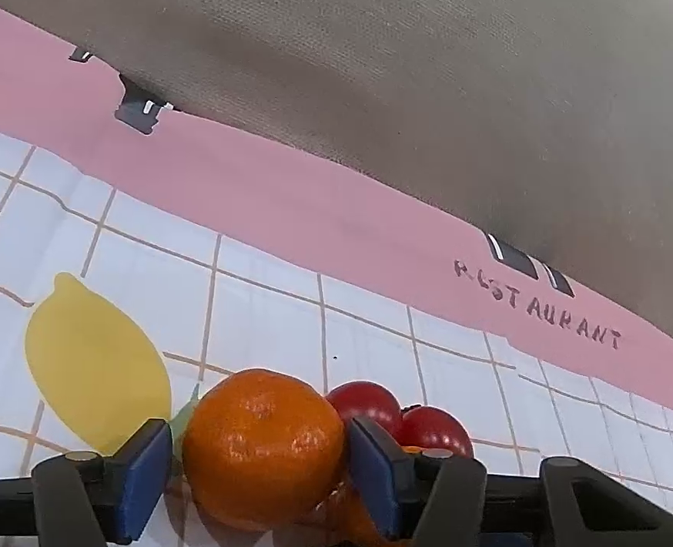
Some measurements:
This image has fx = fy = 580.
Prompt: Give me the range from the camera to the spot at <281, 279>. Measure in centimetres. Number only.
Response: 24.6

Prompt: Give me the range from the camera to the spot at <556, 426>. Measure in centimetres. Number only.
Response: 28.3

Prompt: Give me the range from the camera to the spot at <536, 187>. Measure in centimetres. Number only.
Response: 40.7

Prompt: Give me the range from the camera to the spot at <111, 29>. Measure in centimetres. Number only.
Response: 30.7

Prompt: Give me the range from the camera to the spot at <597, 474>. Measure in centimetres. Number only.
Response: 9.2

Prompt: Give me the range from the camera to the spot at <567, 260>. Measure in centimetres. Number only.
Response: 44.2

